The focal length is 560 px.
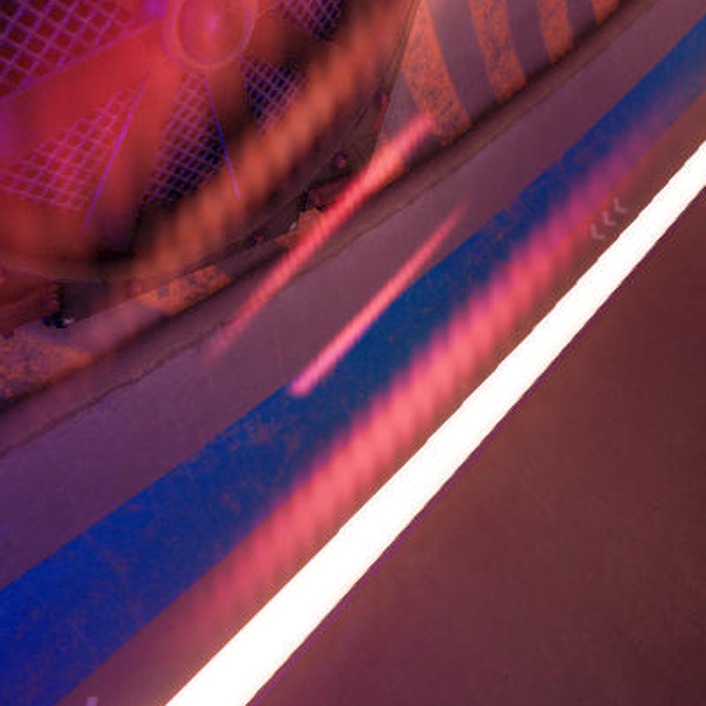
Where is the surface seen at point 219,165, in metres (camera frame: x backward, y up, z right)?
(-6.21, 2.16, -1.52)

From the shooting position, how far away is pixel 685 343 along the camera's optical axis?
39.4ft

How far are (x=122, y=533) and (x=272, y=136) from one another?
5.36 m

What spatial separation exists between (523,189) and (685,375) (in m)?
5.00

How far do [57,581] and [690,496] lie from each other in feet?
33.2

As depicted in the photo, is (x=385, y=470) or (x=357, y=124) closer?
(x=357, y=124)

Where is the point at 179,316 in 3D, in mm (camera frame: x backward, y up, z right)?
(-7535, 518, -2320)

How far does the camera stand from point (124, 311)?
22.8ft

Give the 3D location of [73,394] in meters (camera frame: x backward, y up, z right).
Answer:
(-6.65, -0.44, -3.23)

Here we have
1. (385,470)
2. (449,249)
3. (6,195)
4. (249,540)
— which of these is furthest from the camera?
(449,249)

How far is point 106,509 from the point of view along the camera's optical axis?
736 centimetres

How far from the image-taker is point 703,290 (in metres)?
12.6

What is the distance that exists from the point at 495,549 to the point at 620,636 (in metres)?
2.13

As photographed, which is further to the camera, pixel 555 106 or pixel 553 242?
pixel 553 242

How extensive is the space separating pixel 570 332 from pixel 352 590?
7.07 meters

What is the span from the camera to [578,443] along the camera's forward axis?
1087 centimetres

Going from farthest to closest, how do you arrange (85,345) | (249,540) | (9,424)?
(249,540) > (85,345) > (9,424)

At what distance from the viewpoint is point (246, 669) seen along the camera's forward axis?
28.3ft

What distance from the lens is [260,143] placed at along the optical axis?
573cm

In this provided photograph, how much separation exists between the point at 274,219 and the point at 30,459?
3.74 meters

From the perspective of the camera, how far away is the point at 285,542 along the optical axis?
886cm

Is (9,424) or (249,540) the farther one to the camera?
(249,540)

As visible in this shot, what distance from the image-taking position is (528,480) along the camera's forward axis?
34.3ft
